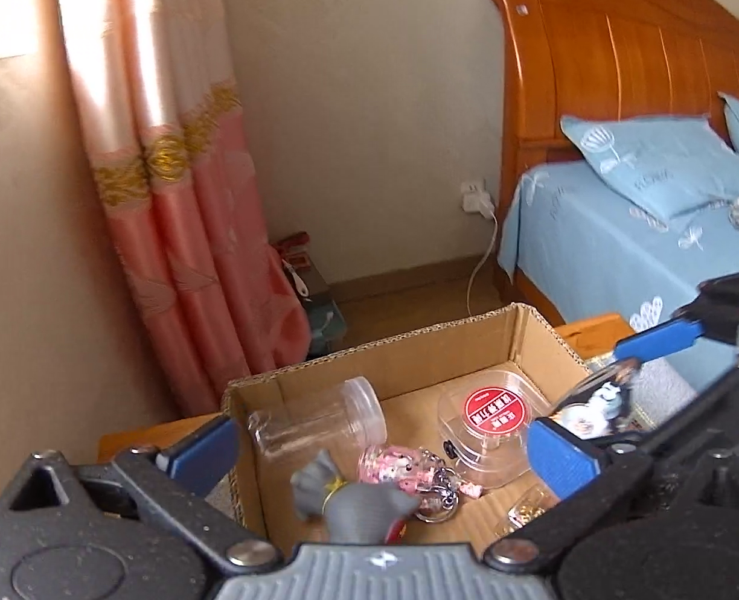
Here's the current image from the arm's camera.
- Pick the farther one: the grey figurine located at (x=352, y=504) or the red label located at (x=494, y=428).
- The red label.
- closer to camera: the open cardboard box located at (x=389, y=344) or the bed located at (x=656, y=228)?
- The open cardboard box.
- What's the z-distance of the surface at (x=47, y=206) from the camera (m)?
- 0.37 metres.
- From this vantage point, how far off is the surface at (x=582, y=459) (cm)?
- 10 centimetres.
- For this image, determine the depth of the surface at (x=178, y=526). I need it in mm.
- 66 millimetres.
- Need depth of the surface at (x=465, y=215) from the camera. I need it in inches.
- 55 inches.
